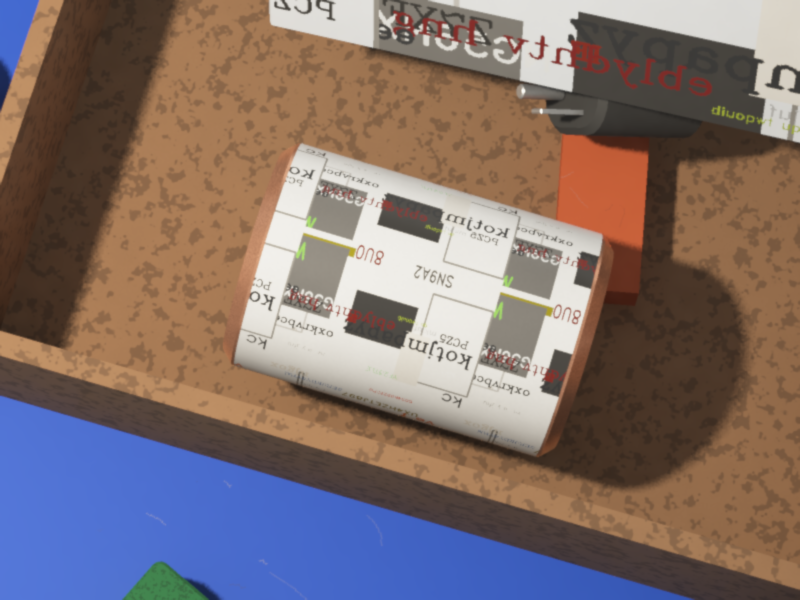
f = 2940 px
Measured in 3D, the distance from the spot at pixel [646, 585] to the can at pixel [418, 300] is 14 cm.
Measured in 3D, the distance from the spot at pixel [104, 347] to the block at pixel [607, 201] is 18 cm.
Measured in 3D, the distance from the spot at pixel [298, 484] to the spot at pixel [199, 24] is 16 cm.
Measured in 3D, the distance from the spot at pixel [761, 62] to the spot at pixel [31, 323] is 26 cm.
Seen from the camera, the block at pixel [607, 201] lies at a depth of 98 cm.
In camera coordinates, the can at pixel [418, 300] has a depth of 90 cm.
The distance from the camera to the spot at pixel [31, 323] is 99 cm.
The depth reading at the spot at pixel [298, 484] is 98 cm.
